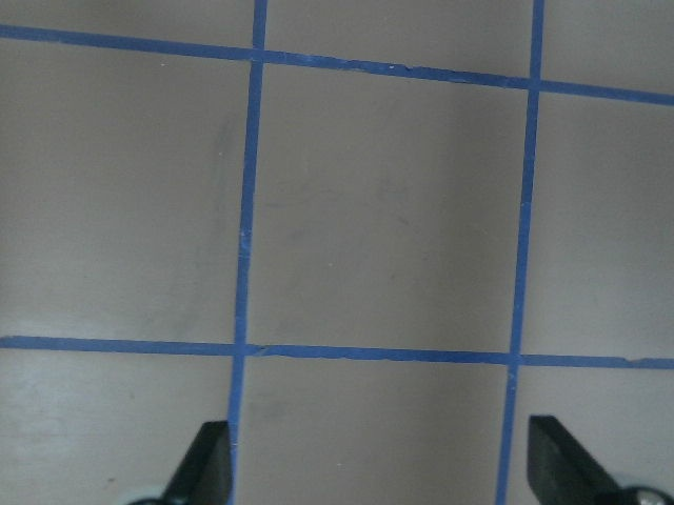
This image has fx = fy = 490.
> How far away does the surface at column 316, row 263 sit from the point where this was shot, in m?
about 0.41m
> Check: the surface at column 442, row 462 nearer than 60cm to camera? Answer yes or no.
yes
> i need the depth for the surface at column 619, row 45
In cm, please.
about 43cm
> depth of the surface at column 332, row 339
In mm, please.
about 411mm
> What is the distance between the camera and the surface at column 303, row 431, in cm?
about 41cm
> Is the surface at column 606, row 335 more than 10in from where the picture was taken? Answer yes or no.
yes
